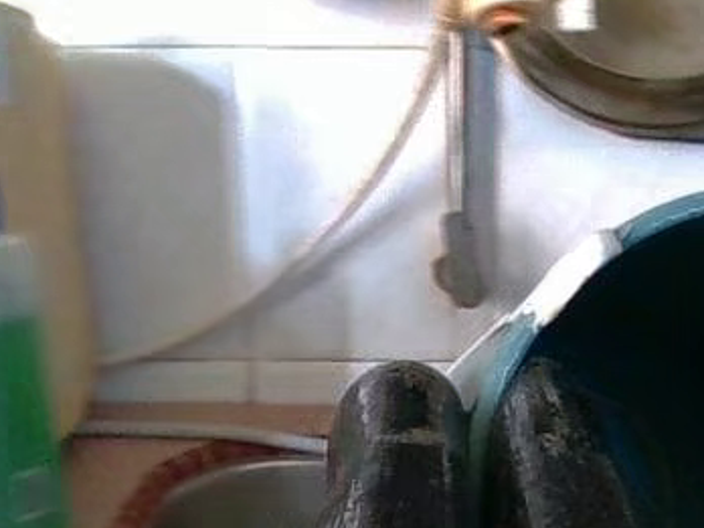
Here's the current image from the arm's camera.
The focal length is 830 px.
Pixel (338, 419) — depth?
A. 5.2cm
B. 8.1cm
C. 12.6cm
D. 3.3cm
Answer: B.
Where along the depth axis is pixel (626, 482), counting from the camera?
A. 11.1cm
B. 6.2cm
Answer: B.
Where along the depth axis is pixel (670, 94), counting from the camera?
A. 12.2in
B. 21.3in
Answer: B.
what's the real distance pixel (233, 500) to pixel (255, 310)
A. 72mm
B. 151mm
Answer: B.
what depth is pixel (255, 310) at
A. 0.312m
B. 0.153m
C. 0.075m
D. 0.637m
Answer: D.
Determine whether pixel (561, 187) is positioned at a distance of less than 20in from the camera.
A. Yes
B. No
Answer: B.
